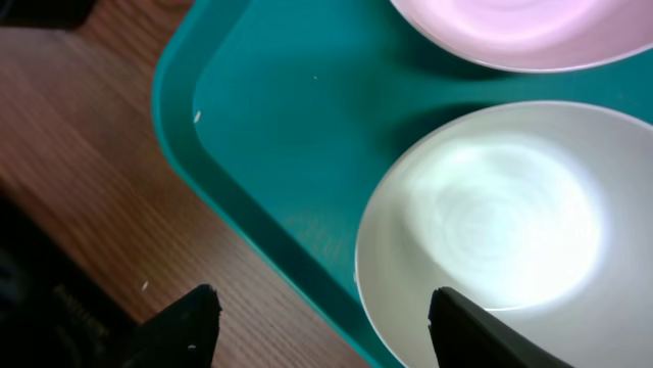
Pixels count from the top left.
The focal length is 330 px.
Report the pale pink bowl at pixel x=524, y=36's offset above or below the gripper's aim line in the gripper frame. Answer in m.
up: 0.070 m
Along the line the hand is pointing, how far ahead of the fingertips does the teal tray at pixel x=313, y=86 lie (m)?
0.096 m
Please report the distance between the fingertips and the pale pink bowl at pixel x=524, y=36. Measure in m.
0.135 m
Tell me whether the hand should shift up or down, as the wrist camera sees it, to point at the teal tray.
up
